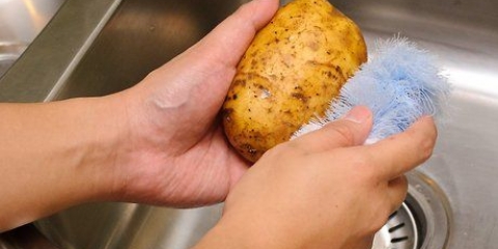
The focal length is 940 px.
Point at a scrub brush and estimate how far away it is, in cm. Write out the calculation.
Pixel: (390, 89)
Edges: (293, 137), (440, 71)
Size in the image = sqrt((440 - 293)**2 + (137 - 71)**2) = 161 px
True size ~ 10.5 cm
Distance = focal length * true size / size in the image = 940 * 10.5 / 161 = 61.3 cm
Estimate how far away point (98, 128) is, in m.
0.658
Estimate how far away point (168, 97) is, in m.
0.664
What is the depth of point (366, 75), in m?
0.615
